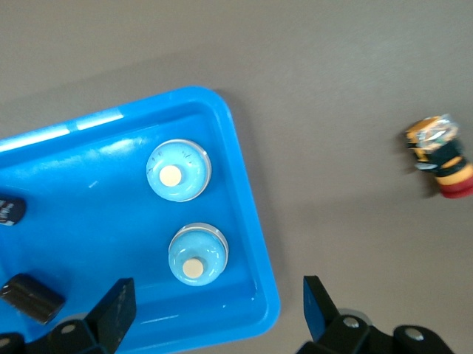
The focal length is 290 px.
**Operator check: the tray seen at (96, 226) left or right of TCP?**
left

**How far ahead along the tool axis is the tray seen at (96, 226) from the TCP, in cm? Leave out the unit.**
15.4

